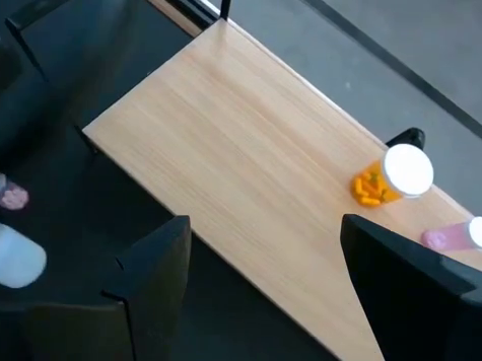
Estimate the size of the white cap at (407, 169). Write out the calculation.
Physical size ~ 4.4 cm
Endpoints: (393, 147), (423, 193)
Size in pixels = sqrt((423 - 393)**2 + (193 - 147)**2) = 55 px
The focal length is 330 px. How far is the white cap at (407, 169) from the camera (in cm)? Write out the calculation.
Depth = focal length * physical size / size in pixels = 330 * 4.4 / 55 = 26.4 cm
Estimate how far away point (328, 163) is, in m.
0.335
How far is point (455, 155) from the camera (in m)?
1.462
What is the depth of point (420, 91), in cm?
154.9
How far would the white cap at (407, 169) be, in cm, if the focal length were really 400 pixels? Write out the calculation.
Depth = focal length * physical size / size in pixels = 400 * 4.4 / 55 = 32.0 cm
